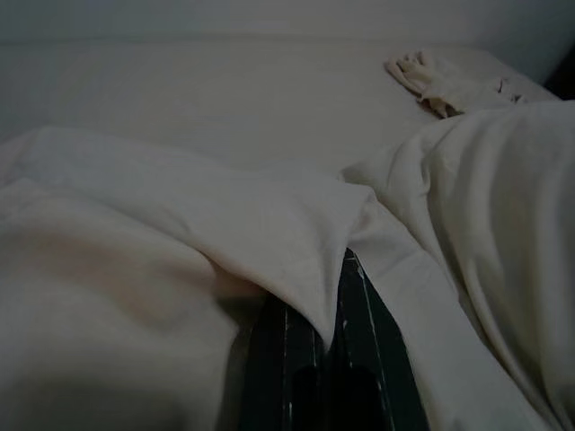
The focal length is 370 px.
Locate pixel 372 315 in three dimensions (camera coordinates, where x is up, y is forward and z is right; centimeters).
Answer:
(-2.0, 7.4, 1.7)

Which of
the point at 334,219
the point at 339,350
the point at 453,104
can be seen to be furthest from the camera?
the point at 453,104

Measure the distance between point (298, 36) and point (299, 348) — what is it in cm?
99.1

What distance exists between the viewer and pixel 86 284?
80mm

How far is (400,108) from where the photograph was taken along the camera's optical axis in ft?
2.65

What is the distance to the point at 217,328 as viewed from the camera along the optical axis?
8.6cm

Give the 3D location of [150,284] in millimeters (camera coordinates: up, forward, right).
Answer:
(-15, 82, -32)

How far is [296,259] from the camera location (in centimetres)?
8.3

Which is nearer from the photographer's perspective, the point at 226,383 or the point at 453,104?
the point at 226,383

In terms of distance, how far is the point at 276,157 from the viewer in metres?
0.58

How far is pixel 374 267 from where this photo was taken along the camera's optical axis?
0.425ft

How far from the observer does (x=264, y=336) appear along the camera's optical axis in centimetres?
7.2

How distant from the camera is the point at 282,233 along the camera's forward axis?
91mm

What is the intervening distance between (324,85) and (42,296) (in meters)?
0.81

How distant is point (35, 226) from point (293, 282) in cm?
5.8

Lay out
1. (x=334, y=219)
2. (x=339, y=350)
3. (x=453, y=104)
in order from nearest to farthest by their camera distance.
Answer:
(x=339, y=350) < (x=334, y=219) < (x=453, y=104)

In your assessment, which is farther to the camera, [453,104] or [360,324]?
[453,104]

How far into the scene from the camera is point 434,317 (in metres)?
0.12

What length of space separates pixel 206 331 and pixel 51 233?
4.1cm

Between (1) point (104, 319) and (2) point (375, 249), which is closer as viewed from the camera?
(1) point (104, 319)

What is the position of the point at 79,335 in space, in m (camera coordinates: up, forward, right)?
(-0.024, 0.075, -0.044)

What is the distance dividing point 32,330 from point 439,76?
0.93 meters

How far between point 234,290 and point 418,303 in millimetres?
67
